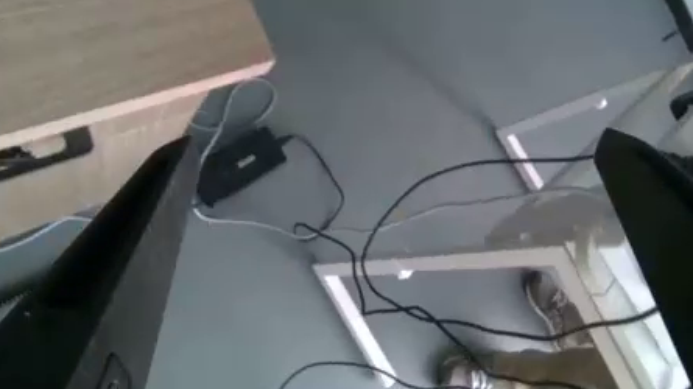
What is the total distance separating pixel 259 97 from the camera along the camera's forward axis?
1.277 m

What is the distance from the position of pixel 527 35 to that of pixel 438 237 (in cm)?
87.8

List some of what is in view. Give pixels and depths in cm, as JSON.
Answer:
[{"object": "black power brick", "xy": [240, 164], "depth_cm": 115.6}]

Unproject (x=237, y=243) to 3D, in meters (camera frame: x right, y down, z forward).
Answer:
(-0.252, 0.113, 1.171)

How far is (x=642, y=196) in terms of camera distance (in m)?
0.100

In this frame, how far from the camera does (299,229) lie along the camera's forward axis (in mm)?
1257

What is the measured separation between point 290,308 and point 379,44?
0.811 metres

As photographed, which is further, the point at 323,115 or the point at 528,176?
the point at 528,176

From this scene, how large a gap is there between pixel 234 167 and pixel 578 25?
1.561 m

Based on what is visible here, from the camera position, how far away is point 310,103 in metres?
1.352

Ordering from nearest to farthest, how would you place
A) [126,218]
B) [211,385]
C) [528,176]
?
[126,218], [211,385], [528,176]

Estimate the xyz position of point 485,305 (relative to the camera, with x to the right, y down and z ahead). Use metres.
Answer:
(0.421, 0.339, 1.537)

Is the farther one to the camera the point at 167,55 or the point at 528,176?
the point at 528,176

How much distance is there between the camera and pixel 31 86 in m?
0.326

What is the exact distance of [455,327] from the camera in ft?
4.747

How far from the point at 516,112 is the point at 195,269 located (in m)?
1.175

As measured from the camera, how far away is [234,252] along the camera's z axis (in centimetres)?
116.5

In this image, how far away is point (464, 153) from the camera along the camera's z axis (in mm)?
1567
